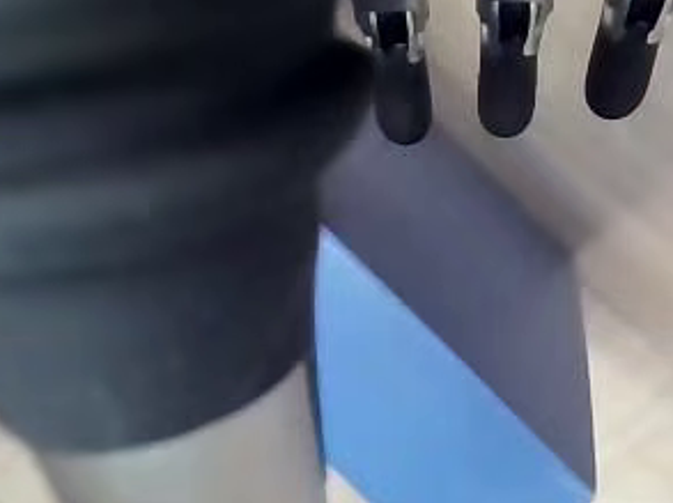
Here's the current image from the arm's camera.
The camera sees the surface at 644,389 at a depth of 31.5 cm.
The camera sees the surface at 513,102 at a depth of 16.6 cm.
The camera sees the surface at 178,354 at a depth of 6.2 cm.
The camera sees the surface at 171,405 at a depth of 6.4 cm.
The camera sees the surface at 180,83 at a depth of 5.1 cm.
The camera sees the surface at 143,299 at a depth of 5.9 cm.
